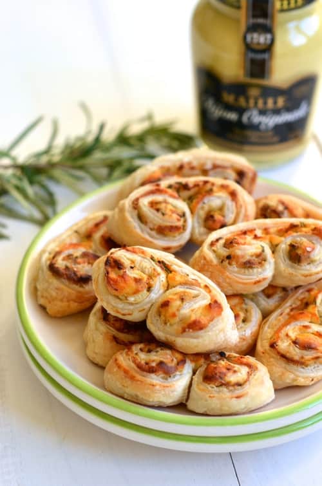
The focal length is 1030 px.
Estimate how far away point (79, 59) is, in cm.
70.9
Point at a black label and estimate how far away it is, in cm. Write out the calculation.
Position in the image: (254, 110)
Opposite edges: (200, 106), (308, 114)
Apparent size = sqrt((308 - 200)^2 + (114 - 106)^2) = 108 px
Real size ≈ 6.0 cm
Depth = focal length * real size / apparent size = 1030 * 6.0 / 108 = 57.2 cm
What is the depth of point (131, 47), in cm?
72.3
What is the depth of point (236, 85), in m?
0.555
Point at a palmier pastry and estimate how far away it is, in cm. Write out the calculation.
Position in the image: (165, 299)
Opposite edges: (97, 261), (236, 338)
Apparent size = sqrt((236 - 97)^2 + (338 - 261)^2) = 159 px
Real size ≈ 6.4 cm
Depth = focal length * real size / apparent size = 1030 * 6.4 / 159 = 41.5 cm
